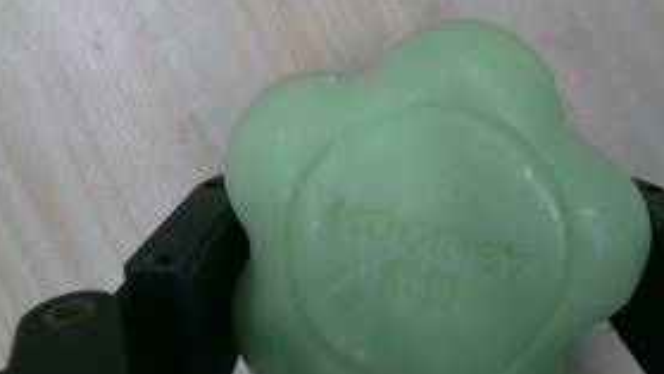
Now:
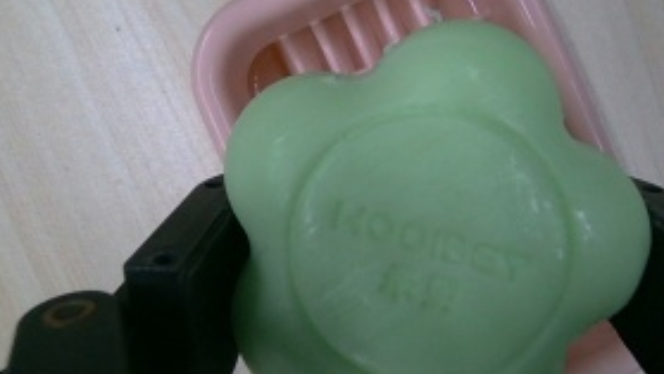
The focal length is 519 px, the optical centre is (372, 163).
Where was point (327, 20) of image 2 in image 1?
out of view
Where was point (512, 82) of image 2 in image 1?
moved
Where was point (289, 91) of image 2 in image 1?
moved
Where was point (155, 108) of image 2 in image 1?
out of view
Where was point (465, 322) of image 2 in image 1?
moved
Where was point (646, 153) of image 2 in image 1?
out of view
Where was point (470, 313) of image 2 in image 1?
moved
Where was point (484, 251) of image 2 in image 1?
moved
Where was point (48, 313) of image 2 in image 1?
on the gripper
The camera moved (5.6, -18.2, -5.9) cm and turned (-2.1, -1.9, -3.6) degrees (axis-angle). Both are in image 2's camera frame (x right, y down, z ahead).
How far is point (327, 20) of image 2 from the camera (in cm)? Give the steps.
Match in image 1: out of view, so can't triangulate
Estimated depth ≈ 13.2 cm
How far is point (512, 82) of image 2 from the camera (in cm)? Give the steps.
Match in image 1: it moved, so can't triangulate
Estimated depth ≈ 6.9 cm
